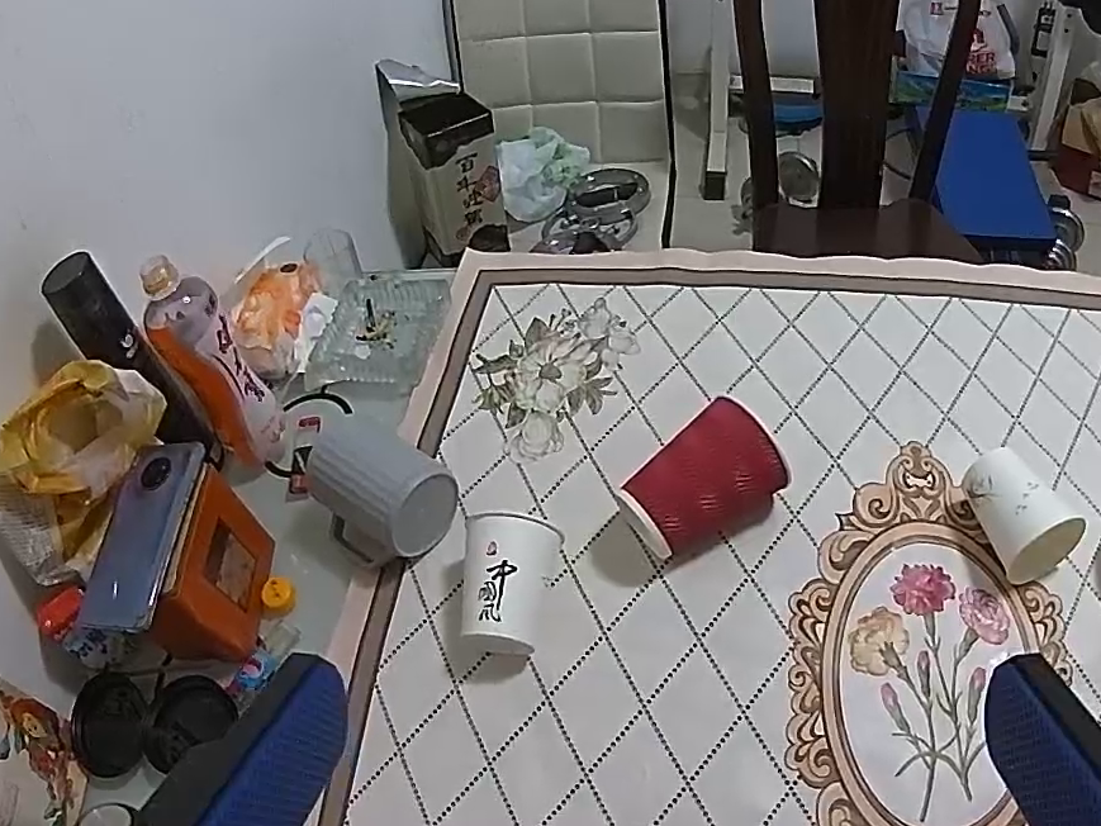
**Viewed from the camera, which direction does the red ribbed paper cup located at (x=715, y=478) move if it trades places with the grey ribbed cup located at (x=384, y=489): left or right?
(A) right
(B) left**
B

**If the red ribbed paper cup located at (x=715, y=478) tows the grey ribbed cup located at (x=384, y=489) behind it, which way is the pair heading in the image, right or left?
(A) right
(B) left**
A

